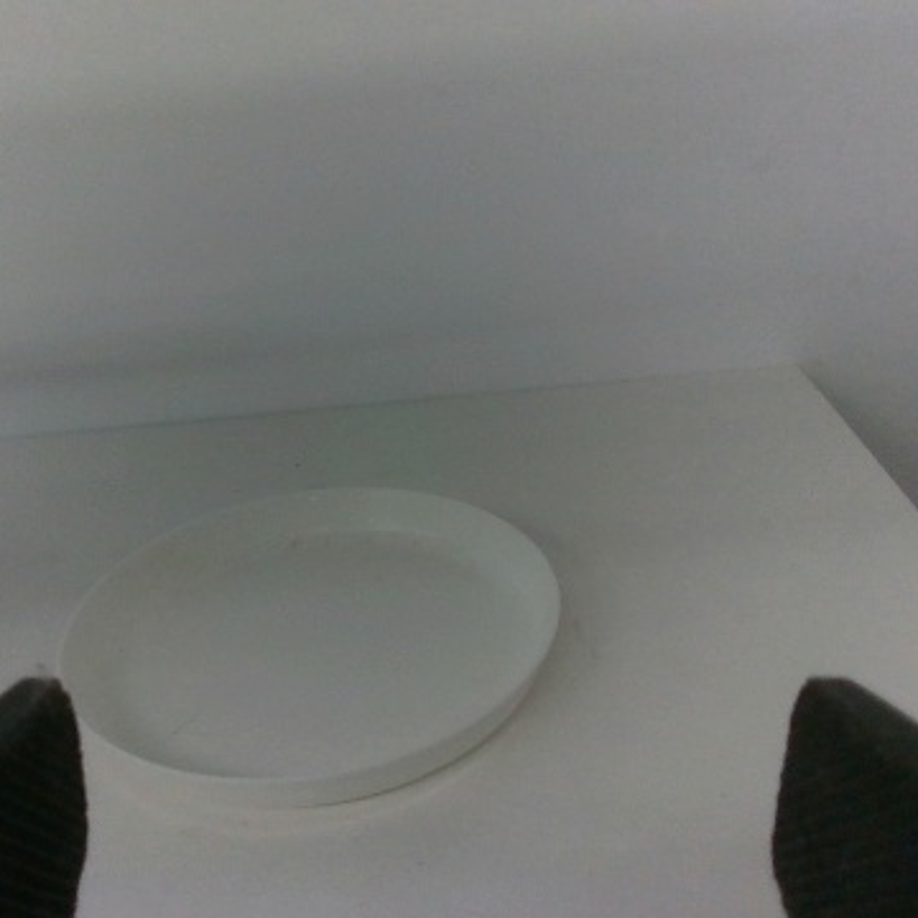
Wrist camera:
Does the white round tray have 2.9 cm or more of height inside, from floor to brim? No
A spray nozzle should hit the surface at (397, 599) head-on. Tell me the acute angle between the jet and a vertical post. Approx. 1°
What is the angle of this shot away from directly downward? Approx. 64°
